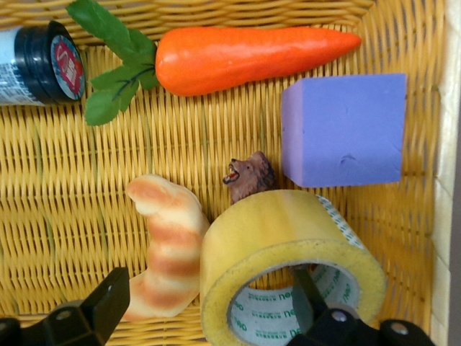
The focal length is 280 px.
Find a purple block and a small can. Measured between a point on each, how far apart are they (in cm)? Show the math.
Purple block: pixel (343, 122), depth ≈ 15.6 cm
Small can: pixel (42, 73), depth ≈ 16.9 cm
Gap across the image ≈ 18.1 cm
Depth gap = 16.9 − 15.6 = 1.3 cm
Total distance = √(gap across the image² + depth gap²) = √(18.1² + 1.3²) = 18.1 cm
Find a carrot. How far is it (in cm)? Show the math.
Location: (200, 60)
Opposite edges: (155, 61), (330, 61)
Apparent size = 330 − 155 = 175 px
Actual size ≈ 12.0 cm
Depth = focal length × actual size / apparent size = 280 × 12.0 / 175 = 19.2 cm
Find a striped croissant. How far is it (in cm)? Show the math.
Location: (162, 291)
Opposite edges: (165, 317), (168, 180)
Apparent size = √((168 − 165)² + (317 − 180)²) = 137 px
Actual size ≈ 10.1 cm
Depth = focal length × actual size / apparent size = 280 × 10.1 / 137 = 20.6 cm
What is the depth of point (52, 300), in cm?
24.0
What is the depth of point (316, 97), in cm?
15.5
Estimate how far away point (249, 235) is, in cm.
15.6
